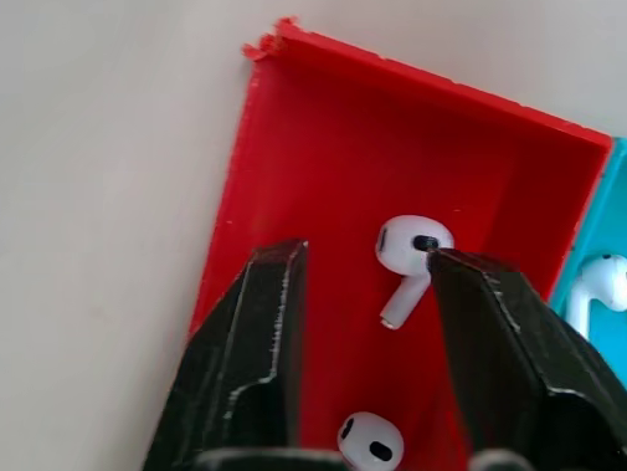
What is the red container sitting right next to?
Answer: The red container is right next to a blue container.
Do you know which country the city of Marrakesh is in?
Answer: Marrakesh is in Morocco.
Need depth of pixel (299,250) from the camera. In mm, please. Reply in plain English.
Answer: Depth: 92mm.
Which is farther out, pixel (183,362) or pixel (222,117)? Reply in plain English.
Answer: Pixel (222,117) is further.
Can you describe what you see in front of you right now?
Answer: I'm looking down at a pale surface with a red open container and part of a blue one at the right edge. White wireless earbuds are lying in the containers. My two black gripper fingers reach in from the bottom of the view.
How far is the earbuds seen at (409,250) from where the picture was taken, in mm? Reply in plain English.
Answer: Its depth is about 121mm.
